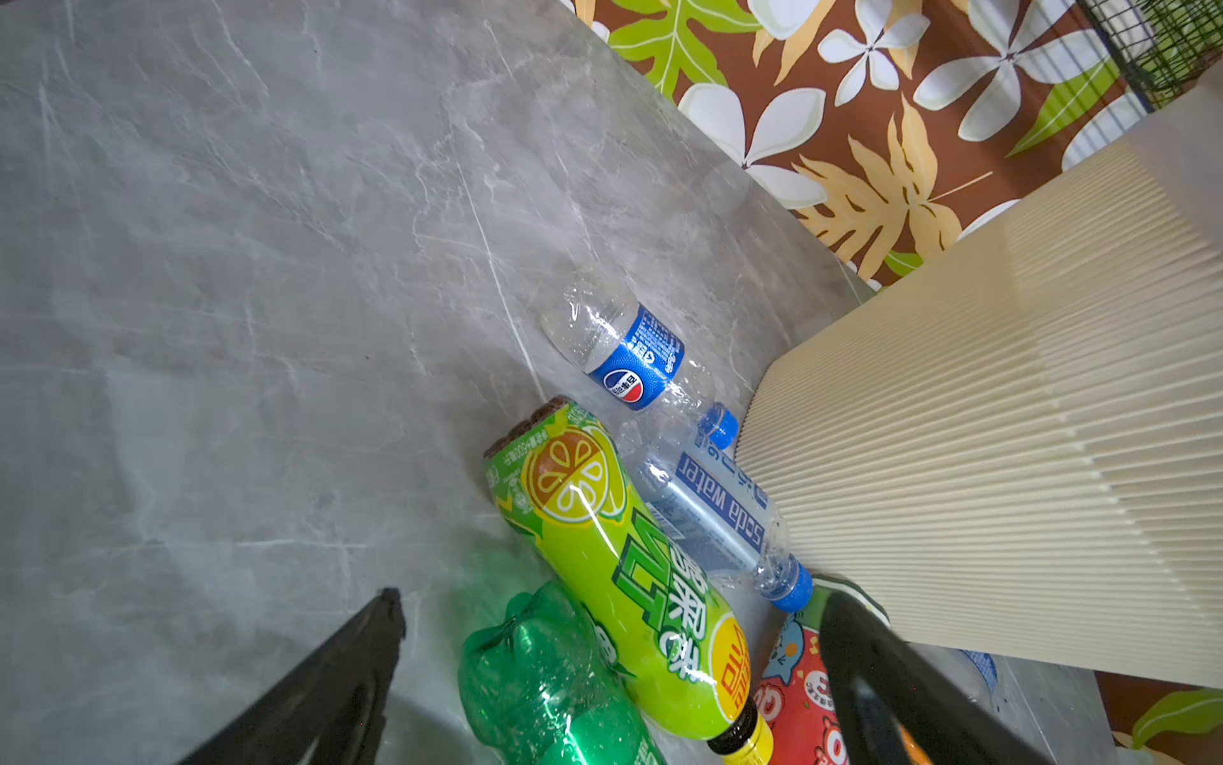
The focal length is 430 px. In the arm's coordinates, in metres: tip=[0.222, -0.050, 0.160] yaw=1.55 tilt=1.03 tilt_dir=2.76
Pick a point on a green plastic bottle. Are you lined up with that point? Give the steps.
Green plastic bottle: at (550, 707)
Spot straight below the gripper: (444, 618)
Offset right in the image: about 0.034 m
Offset up in the image: about -0.030 m
Image right, in the arm's axes = (cos(yaw), sin(yaw)) = (cos(1.55), sin(1.55)) = (0.021, 1.000)
Image up, in the arm's axes = (-sin(yaw), cos(yaw)) = (-1.000, 0.021)
Move = offset right * image right + offset up * image up = 0.034 * (0.021, 1.000) + (-0.030) * (-1.000, 0.021) = (0.031, 0.033) m
Goal = tip + move = (0.222, -0.050) + (0.031, 0.033) = (0.253, -0.017) m
Distance to move = sqrt(0.031^2 + 0.033^2) = 0.045 m
Lined up (within 0.02 m)? 0.045 >= 0.02, so no
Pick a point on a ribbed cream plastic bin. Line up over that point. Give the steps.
Ribbed cream plastic bin: at (983, 442)
Spot straight below the gripper: (444, 618)
Offset right in the image: about 0.198 m
Offset up in the image: about 0.068 m
Image right, in the arm's axes = (cos(yaw), sin(yaw)) = (cos(1.55), sin(1.55)) = (0.021, 1.000)
Image up, in the arm's axes = (-sin(yaw), cos(yaw)) = (-1.000, 0.021)
Move = offset right * image right + offset up * image up = 0.198 * (0.021, 1.000) + 0.068 * (-1.000, 0.021) = (-0.064, 0.199) m
Goal = tip + move = (0.222, -0.050) + (-0.064, 0.199) = (0.158, 0.149) m
Distance to move = sqrt((-0.064)^2 + 0.199^2) = 0.209 m
Lined up to begin with (within 0.02 m)? 0.209 >= 0.02, so no
